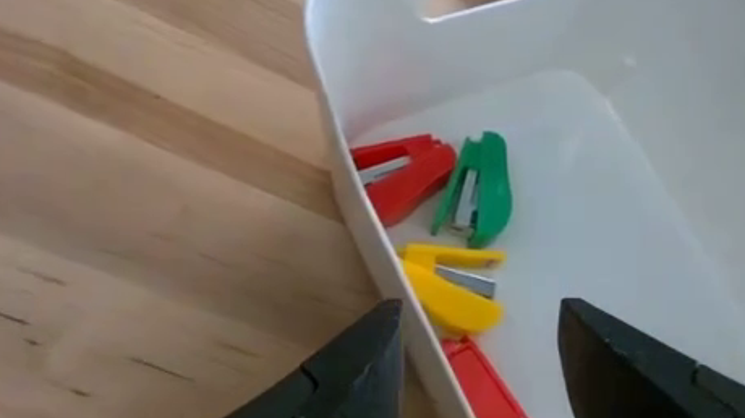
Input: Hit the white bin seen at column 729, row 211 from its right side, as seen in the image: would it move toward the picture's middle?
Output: yes
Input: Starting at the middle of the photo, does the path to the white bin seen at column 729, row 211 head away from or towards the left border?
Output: away from
